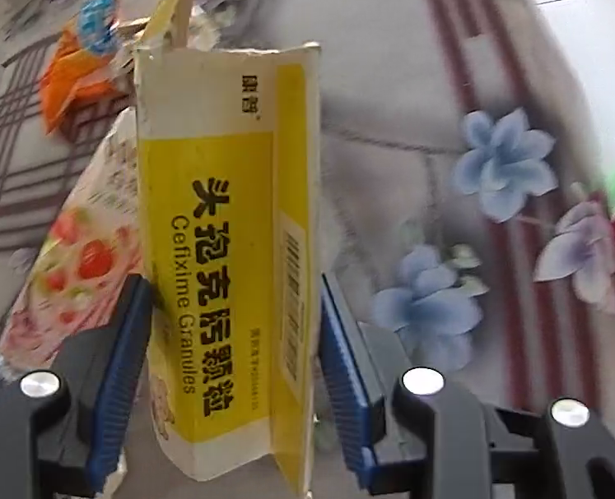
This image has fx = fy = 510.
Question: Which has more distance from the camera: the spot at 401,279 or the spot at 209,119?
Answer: spot at 401,279

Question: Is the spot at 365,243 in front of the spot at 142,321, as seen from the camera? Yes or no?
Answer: no

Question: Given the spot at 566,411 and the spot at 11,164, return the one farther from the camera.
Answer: spot at 11,164

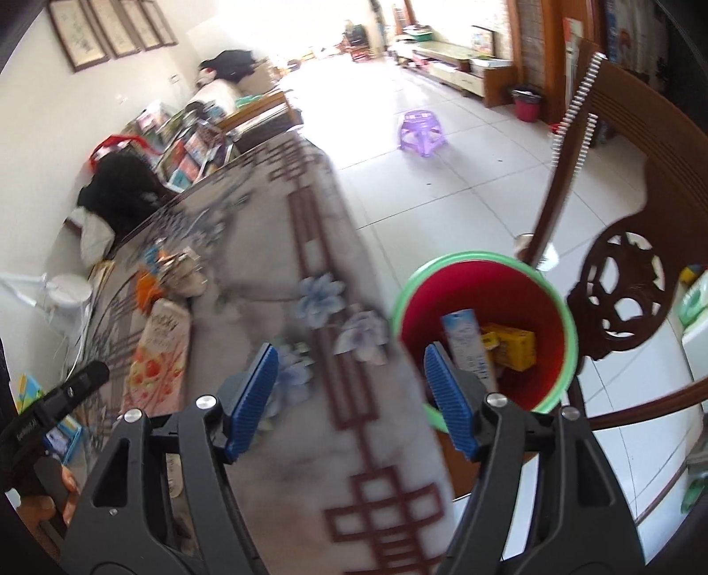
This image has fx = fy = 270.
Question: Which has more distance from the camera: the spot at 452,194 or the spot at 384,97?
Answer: spot at 384,97

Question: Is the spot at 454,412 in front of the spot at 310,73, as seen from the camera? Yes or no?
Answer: yes

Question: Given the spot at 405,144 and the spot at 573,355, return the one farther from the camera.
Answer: spot at 405,144

